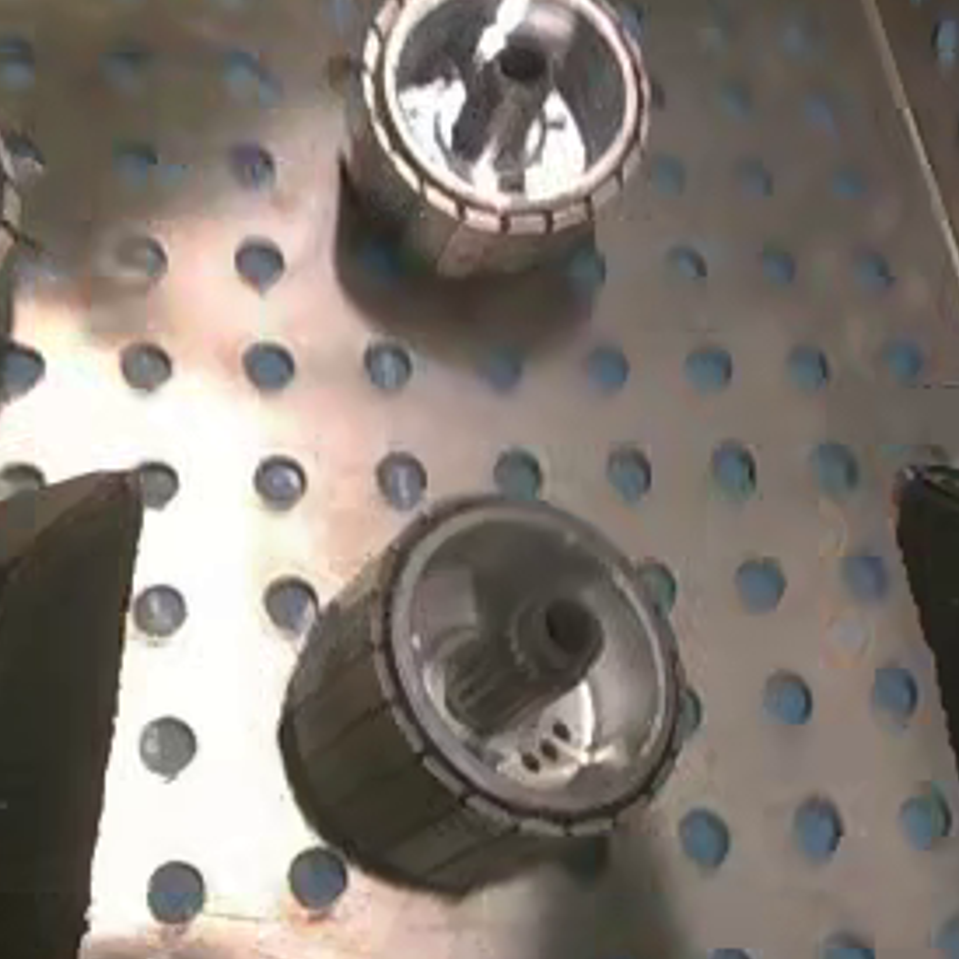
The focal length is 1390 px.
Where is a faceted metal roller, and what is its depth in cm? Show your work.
Location: (484, 701)
Edges: (336, 843), (630, 568)
Apparent size = sqrt((630 - 336)^2 + (843 - 568)^2) = 403 px
Actual size ≈ 4.3 cm
Depth = focal length * actual size / apparent size = 1390 * 4.3 / 403 = 14.8 cm
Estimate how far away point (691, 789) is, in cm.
16.0
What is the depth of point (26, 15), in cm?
18.4
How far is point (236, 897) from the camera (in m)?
0.14
